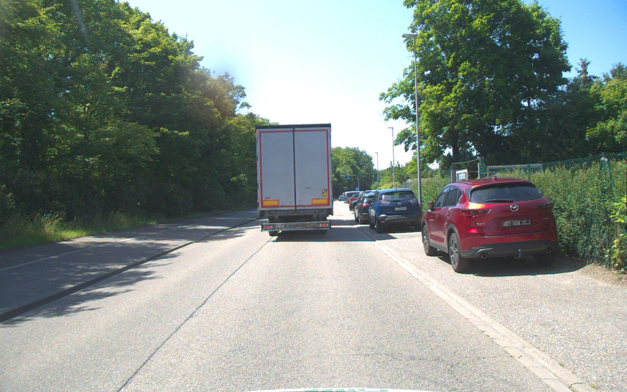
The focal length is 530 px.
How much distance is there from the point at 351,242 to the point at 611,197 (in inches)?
359

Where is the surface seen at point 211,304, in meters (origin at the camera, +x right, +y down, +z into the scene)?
(-1.53, 1.51, 7.48)

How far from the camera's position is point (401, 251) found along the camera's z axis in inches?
537

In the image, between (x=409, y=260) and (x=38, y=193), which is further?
(x=38, y=193)

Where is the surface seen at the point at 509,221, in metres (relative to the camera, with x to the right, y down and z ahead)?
(3.34, 0.49, 9.20)

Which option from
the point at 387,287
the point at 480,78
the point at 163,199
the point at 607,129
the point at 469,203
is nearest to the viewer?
the point at 387,287

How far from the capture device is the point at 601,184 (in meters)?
8.67

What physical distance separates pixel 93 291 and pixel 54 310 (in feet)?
5.60

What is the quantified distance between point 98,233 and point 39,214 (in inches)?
94.4

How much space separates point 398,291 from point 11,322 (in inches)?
222

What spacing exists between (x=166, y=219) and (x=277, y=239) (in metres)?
18.3

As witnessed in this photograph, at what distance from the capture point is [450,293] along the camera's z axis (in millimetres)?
8185

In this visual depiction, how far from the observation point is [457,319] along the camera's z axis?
21.2ft

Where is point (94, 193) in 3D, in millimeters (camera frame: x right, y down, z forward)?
(-12201, 44, 28695)

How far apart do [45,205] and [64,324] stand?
56.7 ft

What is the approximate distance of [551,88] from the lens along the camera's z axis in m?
32.5

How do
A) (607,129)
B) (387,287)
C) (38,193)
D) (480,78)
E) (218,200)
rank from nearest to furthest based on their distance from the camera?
(387,287) → (38,193) → (607,129) → (480,78) → (218,200)

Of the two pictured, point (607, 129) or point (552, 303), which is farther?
point (607, 129)

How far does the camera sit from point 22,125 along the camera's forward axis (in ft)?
77.5

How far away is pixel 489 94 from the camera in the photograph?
36630 millimetres

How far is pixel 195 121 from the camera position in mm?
34139

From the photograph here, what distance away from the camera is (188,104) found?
32.7 meters

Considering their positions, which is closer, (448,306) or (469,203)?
(448,306)
